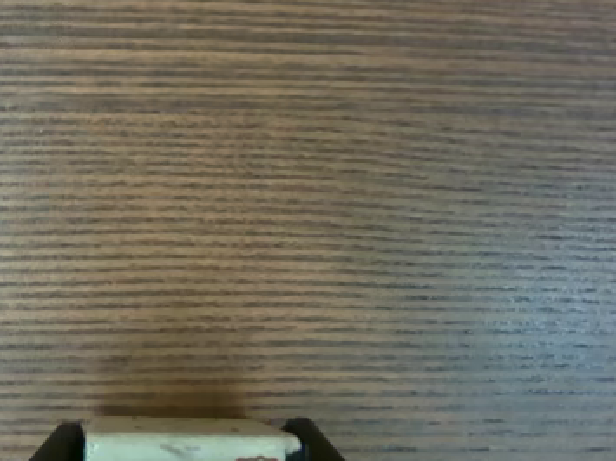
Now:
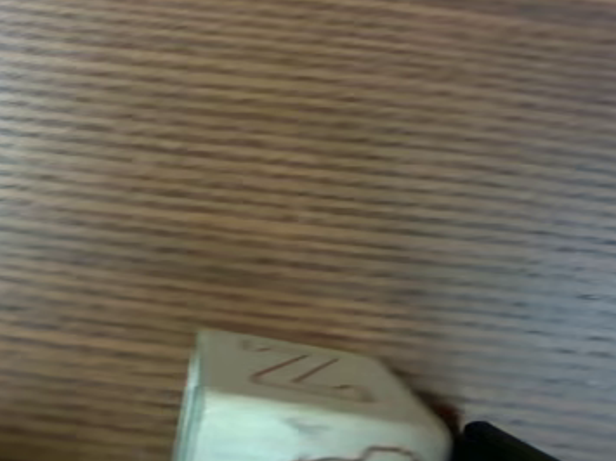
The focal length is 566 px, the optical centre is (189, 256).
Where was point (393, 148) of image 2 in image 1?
[82, 234]
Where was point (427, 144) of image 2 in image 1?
[112, 227]
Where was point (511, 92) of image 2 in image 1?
[177, 175]
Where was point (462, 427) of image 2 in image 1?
on the gripper
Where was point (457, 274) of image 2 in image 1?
[159, 337]
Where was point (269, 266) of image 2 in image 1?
out of view
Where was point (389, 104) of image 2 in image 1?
[73, 197]
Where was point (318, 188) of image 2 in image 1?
[23, 276]
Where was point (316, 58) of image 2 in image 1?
[3, 165]
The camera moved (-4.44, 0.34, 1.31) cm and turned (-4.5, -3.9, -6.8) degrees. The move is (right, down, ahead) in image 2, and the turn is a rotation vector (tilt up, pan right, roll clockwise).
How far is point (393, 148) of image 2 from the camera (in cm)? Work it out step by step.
Match in image 1: (82, 234)
Lens distortion: small
Corrected for the turn = (82, 234) rotated by (4.5, 3.9, 6.8) degrees = (127, 180)
Disparity in x = 127 − 393 = -266 px
Pixels from centre = 127 − 189 = -62 px
Depth = (focal length × move right − pixels from centre × move ahead) / disparity = (566 × (-4.44) − (-62) × 1.31) / (-266) = (-2513.04 − (-81.22)) / (-266) = -2431.82 / (-266) = 9.1 cm
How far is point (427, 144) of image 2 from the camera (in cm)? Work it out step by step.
Match in image 1: (112, 227)
Lens distortion: small
Corrected for the turn = (112, 227) rotated by (4.5, 3.9, 6.8) degrees = (157, 176)
Disparity in x = 157 − 427 = -270 px
Pixels from centre = 157 − 189 = -32 px
Depth = (focal length × move right − pixels from centre × move ahead) / disparity = (566 × (-4.44) − (-32) × 1.31) / (-270) = (-2513.04 − (-41.92)) / (-270) = -2471.12 / (-270) = 9.2 cm
